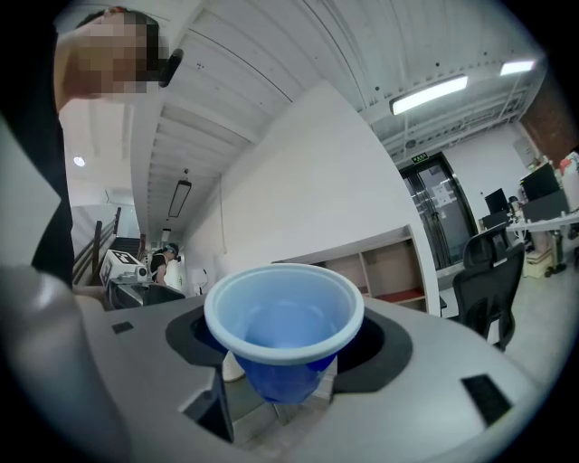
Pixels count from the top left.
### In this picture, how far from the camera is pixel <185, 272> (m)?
The distance from the camera to pixel <185, 272> is 3.74 m.

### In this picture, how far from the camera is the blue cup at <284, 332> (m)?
The distance from the camera to the blue cup at <284, 332> is 0.10 m.

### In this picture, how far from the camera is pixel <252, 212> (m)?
The distance from the camera to pixel <252, 212> is 1.45 m.

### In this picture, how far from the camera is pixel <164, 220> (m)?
The distance from the camera to pixel <164, 220> is 2.94 m.

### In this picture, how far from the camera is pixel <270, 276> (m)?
The distance from the camera to pixel <270, 276> is 0.10 m.

